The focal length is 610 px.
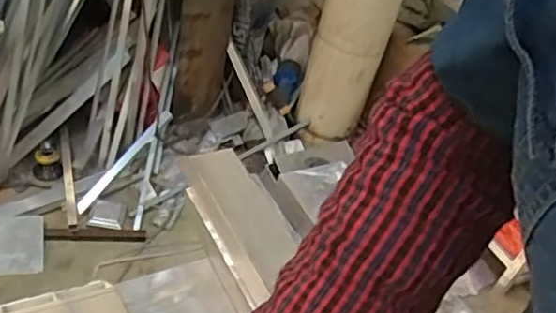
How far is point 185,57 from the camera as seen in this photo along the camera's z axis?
187.1cm

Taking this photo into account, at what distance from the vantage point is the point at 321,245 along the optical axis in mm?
437

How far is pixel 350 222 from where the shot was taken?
0.435 metres

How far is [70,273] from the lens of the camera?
1525mm

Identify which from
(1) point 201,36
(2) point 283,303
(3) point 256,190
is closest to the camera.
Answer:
(2) point 283,303

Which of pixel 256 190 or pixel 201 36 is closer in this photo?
pixel 256 190

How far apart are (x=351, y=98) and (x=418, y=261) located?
1.479 meters

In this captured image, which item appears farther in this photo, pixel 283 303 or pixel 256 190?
pixel 256 190

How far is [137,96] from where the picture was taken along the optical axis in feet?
6.065

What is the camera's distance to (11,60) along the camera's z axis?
1671 mm

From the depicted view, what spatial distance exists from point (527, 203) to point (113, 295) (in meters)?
0.433

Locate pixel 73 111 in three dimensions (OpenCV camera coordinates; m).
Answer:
(-0.646, -0.145, 1.841)

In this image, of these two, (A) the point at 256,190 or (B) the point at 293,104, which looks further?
(B) the point at 293,104

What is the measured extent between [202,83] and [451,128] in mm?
1614

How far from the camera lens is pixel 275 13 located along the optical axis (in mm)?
2149

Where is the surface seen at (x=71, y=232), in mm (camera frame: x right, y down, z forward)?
(-575, 212, 1606)

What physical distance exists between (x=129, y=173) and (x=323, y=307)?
1.424 meters

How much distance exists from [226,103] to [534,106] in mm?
1761

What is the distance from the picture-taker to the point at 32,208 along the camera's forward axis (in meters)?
1.619

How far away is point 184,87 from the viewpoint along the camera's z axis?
1948mm

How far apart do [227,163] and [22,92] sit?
1219 mm

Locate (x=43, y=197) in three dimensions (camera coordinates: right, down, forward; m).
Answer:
(-0.679, 0.116, 1.661)

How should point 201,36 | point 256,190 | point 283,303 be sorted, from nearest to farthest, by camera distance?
1. point 283,303
2. point 256,190
3. point 201,36
